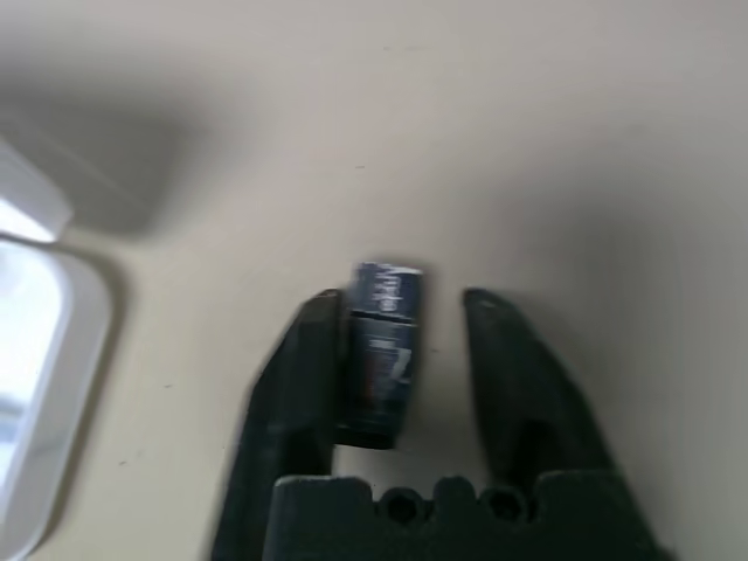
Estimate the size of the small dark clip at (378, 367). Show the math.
Physical size ~ 4.5 cm
Edge pixels: (372, 447), (387, 263)
Apparent size = sqrt((387 - 372)**2 + (447 - 263)**2) = 185 px
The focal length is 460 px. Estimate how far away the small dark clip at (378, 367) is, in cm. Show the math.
Depth = focal length * physical size / apparent size = 460 * 4.5 / 185 = 11.2 cm
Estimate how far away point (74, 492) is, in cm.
12.5
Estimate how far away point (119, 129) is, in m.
0.14
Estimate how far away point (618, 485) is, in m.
0.06
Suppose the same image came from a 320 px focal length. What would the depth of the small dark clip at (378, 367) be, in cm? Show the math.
Depth = focal length * physical size / apparent size = 320 * 4.5 / 185 = 7.8 cm
